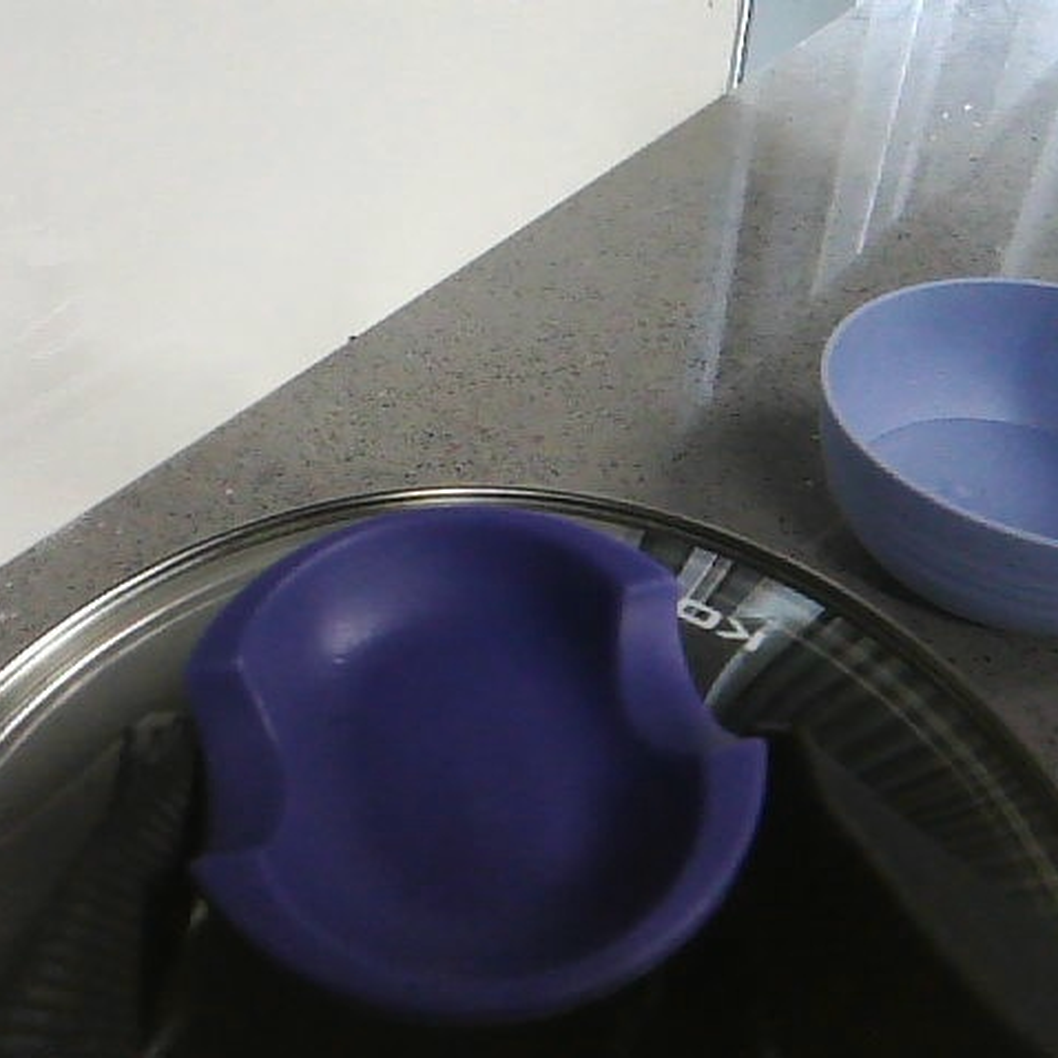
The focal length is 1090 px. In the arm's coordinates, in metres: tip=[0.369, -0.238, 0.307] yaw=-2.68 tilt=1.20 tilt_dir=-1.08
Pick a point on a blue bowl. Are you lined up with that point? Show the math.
Blue bowl: pixel (474, 764)
Spot straight below the gripper: (471, 797)
Offset right in the image ≈ 0.000 m
Offset up in the image ≈ 0.001 m
Image right, in the arm's axes = (cos(yaw), sin(yaw)) = (cos(-2.68), sin(-2.68)) = (-0.895, -0.445)
Image up, in the arm's axes = (-sin(yaw), cos(yaw)) = (0.445, -0.895)
Move = offset right × image right + offset up × image up = 0.000 × (-0.895, -0.445) + 0.001 × (0.445, -0.895) = (0.000, -0.001) m
New position = tip + move = (0.369, -0.238) + (0.000, -0.001) = (0.369, -0.239) m
Distance to move = √(0.000² + (-0.001)²) = 0.001 m
Lined up (within 0.02 m)? 0.001 < 0.02, so yes
